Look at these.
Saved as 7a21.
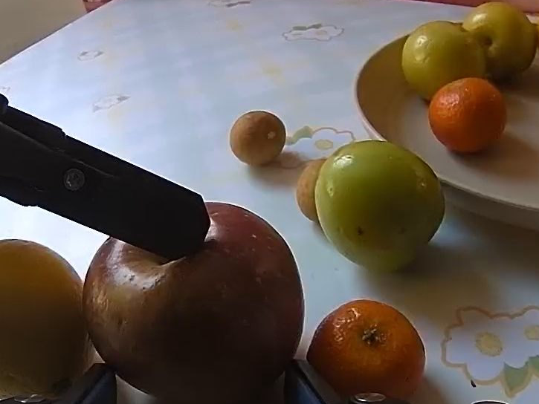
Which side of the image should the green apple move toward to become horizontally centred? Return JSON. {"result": "left"}
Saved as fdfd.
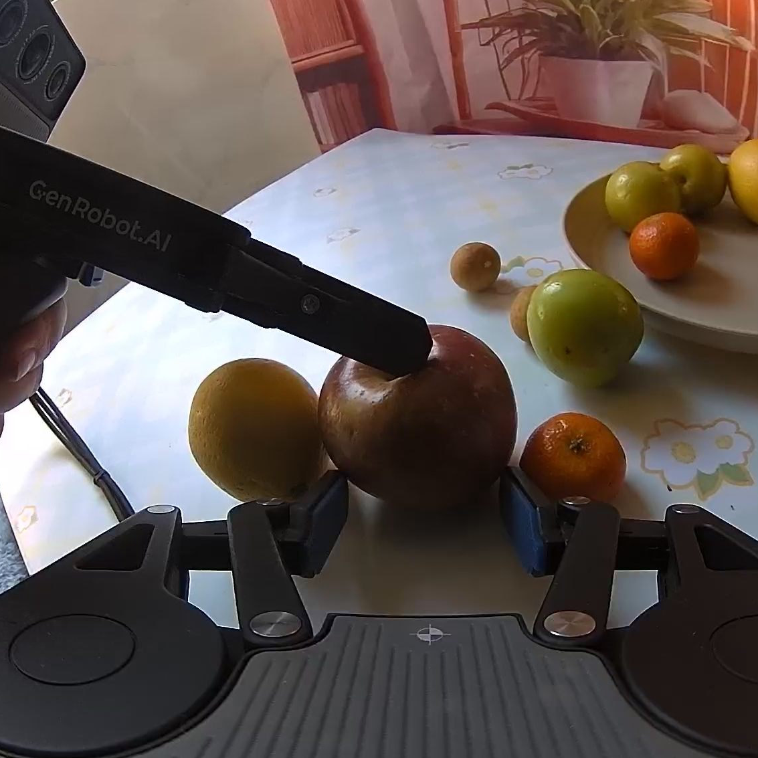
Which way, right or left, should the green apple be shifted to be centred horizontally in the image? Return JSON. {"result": "left"}
